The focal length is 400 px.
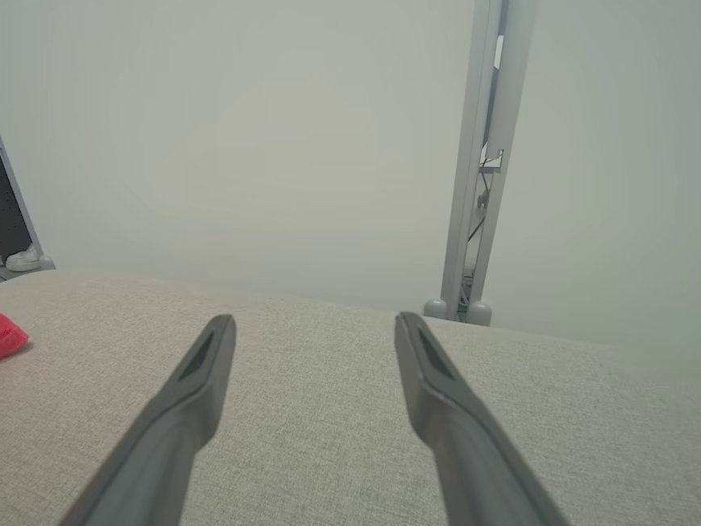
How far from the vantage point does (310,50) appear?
2.067 feet

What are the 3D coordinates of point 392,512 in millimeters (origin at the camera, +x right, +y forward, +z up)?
(25, 225, -147)

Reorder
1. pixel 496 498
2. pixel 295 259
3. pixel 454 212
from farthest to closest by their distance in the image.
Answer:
pixel 295 259
pixel 454 212
pixel 496 498

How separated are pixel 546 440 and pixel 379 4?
58.5 cm

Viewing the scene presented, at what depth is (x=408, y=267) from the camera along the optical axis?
73.5 centimetres

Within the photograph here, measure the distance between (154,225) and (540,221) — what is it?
74.3 centimetres

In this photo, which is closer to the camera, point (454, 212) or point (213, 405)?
point (213, 405)

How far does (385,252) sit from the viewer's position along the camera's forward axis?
28.85 inches

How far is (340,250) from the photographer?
0.753 metres

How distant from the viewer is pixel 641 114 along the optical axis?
56.4cm

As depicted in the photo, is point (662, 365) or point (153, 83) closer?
point (662, 365)

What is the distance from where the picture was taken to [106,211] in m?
0.845

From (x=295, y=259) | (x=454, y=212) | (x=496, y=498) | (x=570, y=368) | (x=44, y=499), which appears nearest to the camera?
(x=496, y=498)

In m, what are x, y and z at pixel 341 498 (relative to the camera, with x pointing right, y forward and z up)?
(-0.005, 0.231, -0.144)

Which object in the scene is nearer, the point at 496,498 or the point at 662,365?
the point at 496,498

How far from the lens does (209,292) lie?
0.503 meters

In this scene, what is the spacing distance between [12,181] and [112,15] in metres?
0.493

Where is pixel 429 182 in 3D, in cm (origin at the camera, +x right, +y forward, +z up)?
(12.5, 66.8, 12.9)

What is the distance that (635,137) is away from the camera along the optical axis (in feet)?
1.892

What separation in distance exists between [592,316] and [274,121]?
0.628 m

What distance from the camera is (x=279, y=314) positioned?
1.464ft

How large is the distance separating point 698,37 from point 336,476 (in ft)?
2.145

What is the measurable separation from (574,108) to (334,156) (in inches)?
13.81
